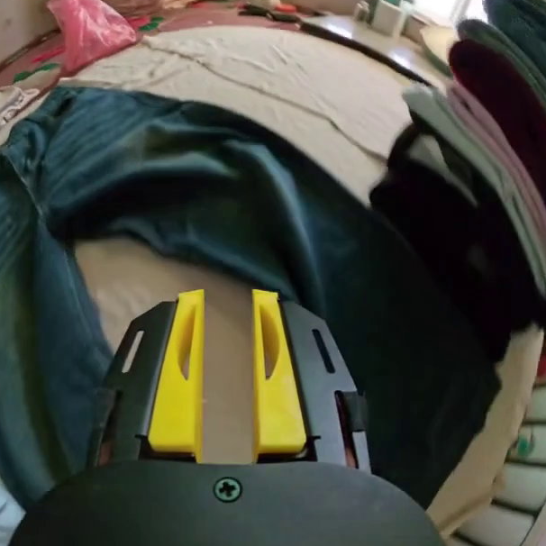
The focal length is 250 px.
How far away does the spot at (x=236, y=73) sit from the point where this was shot, in mm? No need to be exact.
462 millimetres
Tell me the distance between the spot at (x=224, y=391) and the spot at (x=233, y=241). Answer in mm. No need to be exact.
175 millimetres
Quick one: depth of the spot at (x=200, y=113), in mm? No need to be exact.
371 millimetres
Is the spot at (x=285, y=109) set back farther from the camera than the spot at (x=432, y=383)?
Yes
Give me the depth of the spot at (x=224, y=391). Answer in mm. No need to be exact.
244 millimetres
Compute the depth of the spot at (x=233, y=241) in camera coordinates. Answer in mm. No need to be exact.
304 millimetres
Compute the depth of the spot at (x=229, y=232) in camera coordinates. Answer in mm. No need to be exact.
306 millimetres
Kindly provide the distance between the spot at (x=432, y=383) and the spot at (x=229, y=232). Answer in mm. No need to be exact.
337 millimetres
